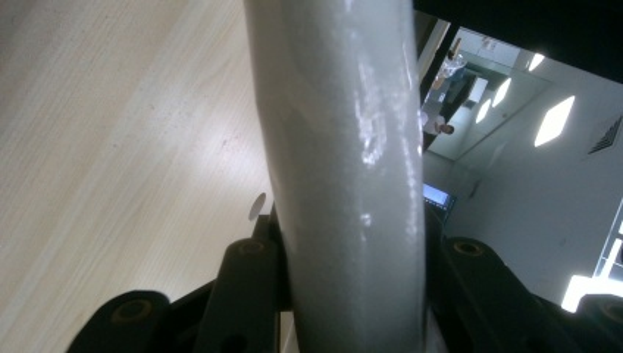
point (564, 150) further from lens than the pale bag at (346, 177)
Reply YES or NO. YES.
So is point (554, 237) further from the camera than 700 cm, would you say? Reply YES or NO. NO.
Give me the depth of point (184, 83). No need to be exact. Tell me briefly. The depth of point (184, 83) is 24 cm.
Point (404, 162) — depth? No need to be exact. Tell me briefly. The z-distance from the camera to point (404, 162) is 7 cm.
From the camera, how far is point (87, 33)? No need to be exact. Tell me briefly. From the lens, point (87, 33) is about 16 cm away.
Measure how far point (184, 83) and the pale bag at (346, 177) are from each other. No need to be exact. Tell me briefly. The estimated distance from the pale bag at (346, 177) to point (184, 83) is 22 cm.
